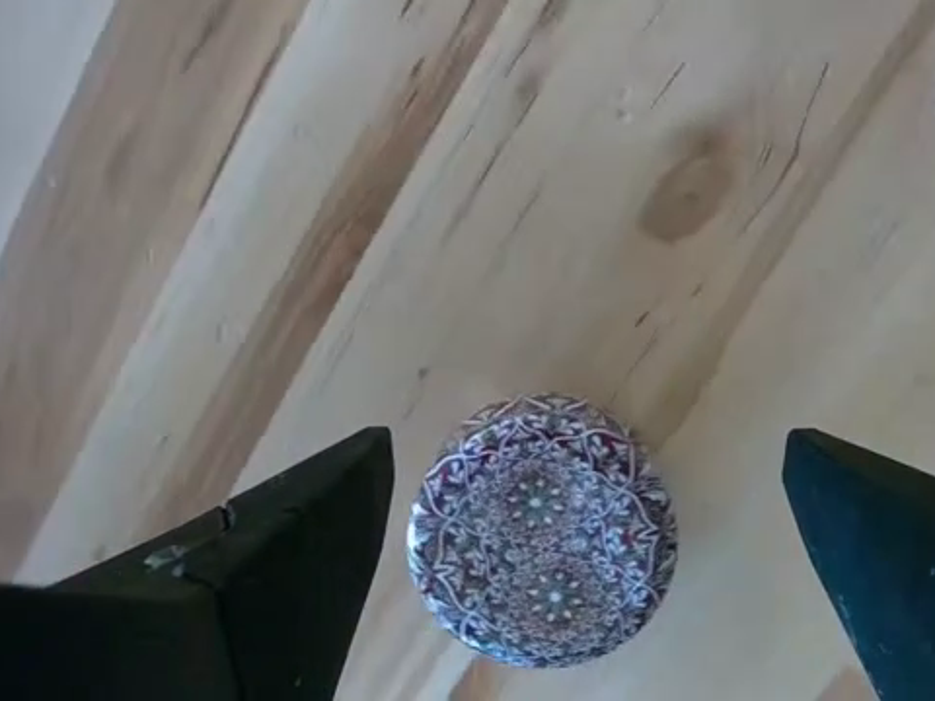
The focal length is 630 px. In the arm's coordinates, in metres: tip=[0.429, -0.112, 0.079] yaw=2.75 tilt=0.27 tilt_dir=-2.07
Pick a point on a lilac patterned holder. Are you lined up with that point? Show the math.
Lilac patterned holder: pixel (542, 530)
Going straight down, the gripper lands at: (572, 434)
Offset right in the picture ≈ -0.006 m
Offset up in the picture ≈ -0.022 m
Picture right, in the arm's axes = (cos(yaw), sin(yaw)) = (cos(2.75), sin(2.75)) = (-0.924, 0.382)
Picture up, in the arm's axes = (-sin(yaw), cos(yaw)) = (-0.382, -0.924)
Move = offset right · picture right + offset up · picture up = -0.006 · (-0.924, 0.382) + (-0.022) · (-0.382, -0.924) = (0.014, 0.018) m
Goal = tip + move = (0.429, -0.112) + (0.014, 0.018) = (0.443, -0.094) m
Length of the move = √(0.014² + 0.018²) = 0.023 m
Lined up (within 0.02 m)? 0.023 ≥ 0.02, so no
